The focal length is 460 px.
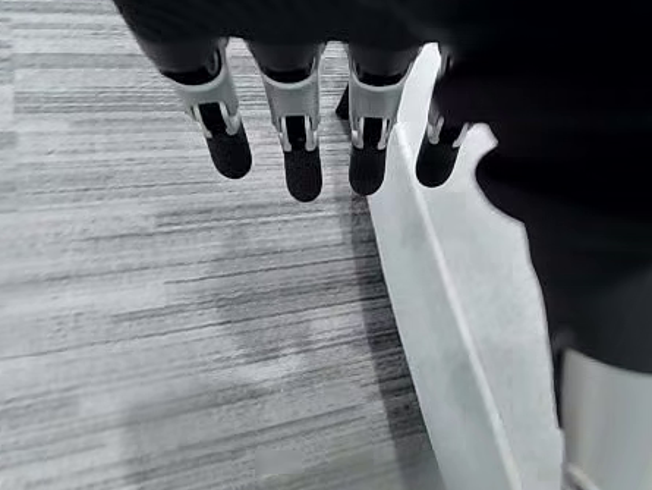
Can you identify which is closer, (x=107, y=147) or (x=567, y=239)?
(x=567, y=239)

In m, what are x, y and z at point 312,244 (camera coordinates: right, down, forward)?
(-0.016, 0.000, 0.545)

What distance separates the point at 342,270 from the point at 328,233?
1.92 inches

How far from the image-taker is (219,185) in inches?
21.44

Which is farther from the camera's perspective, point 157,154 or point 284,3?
point 157,154

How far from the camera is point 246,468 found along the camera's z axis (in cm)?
43.7

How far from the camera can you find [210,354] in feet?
1.539

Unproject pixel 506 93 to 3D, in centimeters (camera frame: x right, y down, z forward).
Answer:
(2.4, -2.0, 6.3)

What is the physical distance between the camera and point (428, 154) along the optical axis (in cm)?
16.7

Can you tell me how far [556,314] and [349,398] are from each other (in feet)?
1.432

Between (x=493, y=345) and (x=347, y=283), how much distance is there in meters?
0.285

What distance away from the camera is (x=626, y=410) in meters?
0.073

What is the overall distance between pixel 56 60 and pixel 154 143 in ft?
0.492

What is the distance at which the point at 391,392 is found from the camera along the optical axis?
0.498 m

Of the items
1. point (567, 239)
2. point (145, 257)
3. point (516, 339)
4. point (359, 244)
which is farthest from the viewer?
point (359, 244)

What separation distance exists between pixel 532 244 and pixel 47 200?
1.740 feet

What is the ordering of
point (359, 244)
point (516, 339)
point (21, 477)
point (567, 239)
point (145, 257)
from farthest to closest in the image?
1. point (359, 244)
2. point (145, 257)
3. point (21, 477)
4. point (516, 339)
5. point (567, 239)

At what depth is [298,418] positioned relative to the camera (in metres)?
0.465

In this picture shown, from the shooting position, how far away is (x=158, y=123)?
556 millimetres

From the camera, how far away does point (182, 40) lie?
8.2cm

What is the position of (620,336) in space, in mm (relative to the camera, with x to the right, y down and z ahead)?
(44, 14, 68)

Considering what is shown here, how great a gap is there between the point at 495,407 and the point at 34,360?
1.346ft

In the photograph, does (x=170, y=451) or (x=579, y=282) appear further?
(x=170, y=451)
